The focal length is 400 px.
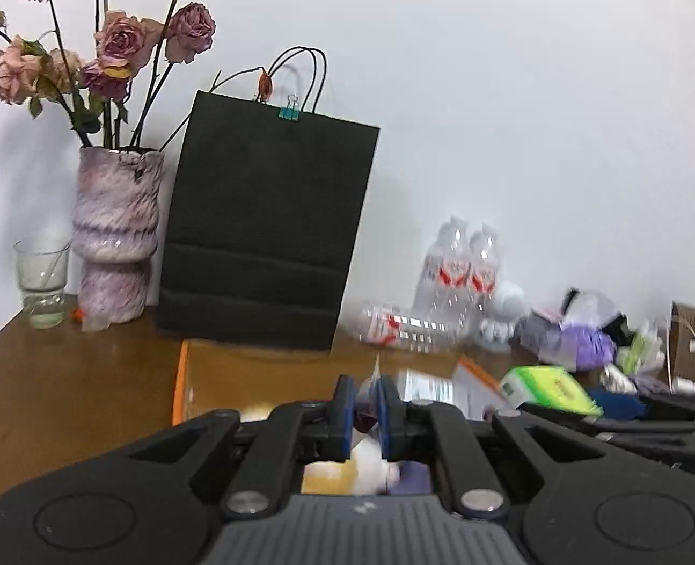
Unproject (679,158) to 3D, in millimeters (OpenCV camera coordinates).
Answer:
(957, -369, 827)

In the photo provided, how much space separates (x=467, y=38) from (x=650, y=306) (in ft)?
3.090

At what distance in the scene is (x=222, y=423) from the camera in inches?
3.49

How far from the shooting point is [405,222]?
69.7cm

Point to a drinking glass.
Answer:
[42, 281]

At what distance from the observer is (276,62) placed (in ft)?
1.821

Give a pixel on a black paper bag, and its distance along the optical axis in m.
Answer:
(262, 227), 0.524 m

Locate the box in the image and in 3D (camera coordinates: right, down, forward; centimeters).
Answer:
(179, 384), at (-13.9, 8.3, 30.3)

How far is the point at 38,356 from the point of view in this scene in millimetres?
378

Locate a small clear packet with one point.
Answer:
(372, 388)

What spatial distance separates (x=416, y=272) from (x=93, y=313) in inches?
21.73

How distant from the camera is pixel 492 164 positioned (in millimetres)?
701

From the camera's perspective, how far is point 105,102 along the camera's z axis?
1.306ft

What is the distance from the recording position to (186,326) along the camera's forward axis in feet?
1.722

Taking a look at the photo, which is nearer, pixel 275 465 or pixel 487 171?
pixel 275 465

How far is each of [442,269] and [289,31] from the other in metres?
0.479

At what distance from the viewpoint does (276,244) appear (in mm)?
535

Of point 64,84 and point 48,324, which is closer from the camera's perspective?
point 64,84

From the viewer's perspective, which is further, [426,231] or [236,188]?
[426,231]

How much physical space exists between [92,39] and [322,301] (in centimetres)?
57.4

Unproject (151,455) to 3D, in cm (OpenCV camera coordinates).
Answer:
(-4.4, 3.8, 7.5)

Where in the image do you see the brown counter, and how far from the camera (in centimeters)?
(48,388), 33.5 centimeters
